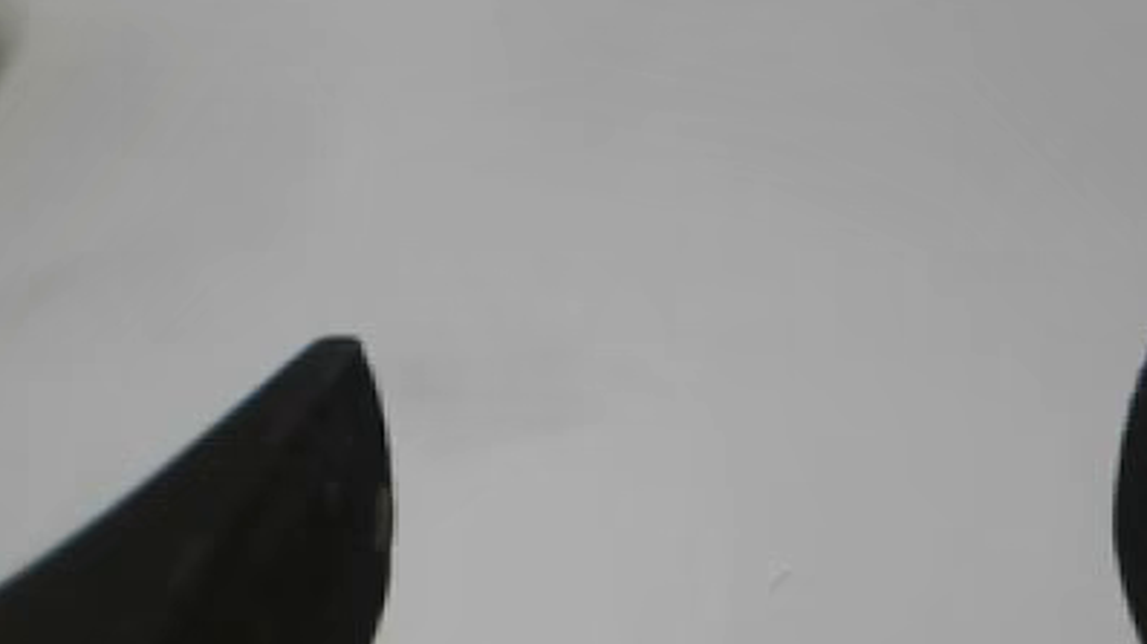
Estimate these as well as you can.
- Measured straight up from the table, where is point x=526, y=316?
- 0.0 centimeters.
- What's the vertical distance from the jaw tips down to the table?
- 20.5 centimeters.
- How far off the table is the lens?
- 31.7 centimeters.
